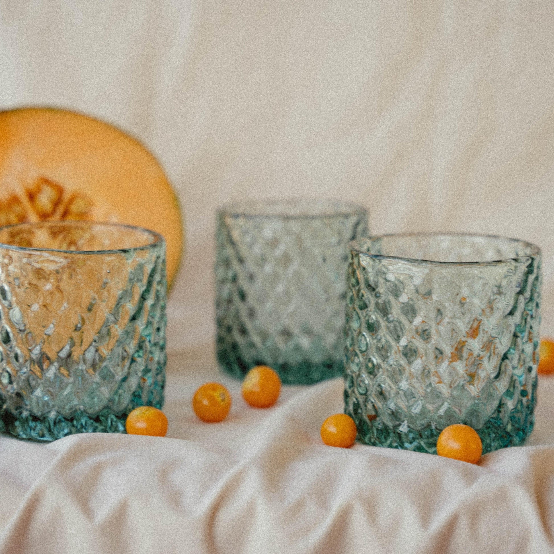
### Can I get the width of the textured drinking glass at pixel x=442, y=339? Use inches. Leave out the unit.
3.2

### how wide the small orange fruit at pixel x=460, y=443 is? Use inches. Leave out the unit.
0.7

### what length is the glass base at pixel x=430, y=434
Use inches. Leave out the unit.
2.9

